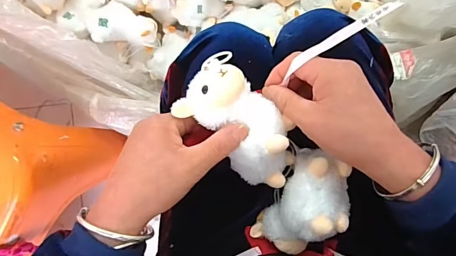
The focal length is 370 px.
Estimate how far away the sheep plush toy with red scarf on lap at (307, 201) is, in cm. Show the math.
Opposite edges: (340, 161), (286, 253)
True span ~ 10.8 cm
Span in pixels = sqrt((340 - 286)**2 + (253 - 161)**2) = 107 px
Distance = focal length * true span / span in pixels = 370 * 10.8 / 107 = 37.3 cm
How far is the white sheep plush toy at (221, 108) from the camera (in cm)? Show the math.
Opposite edges: (193, 77), (288, 164)
True span ~ 11.9 cm
Span in pixels = sqrt((288 - 193)**2 + (164 - 77)**2) = 129 px
Distance = focal length * true span / span in pixels = 370 * 11.9 / 129 = 34.1 cm
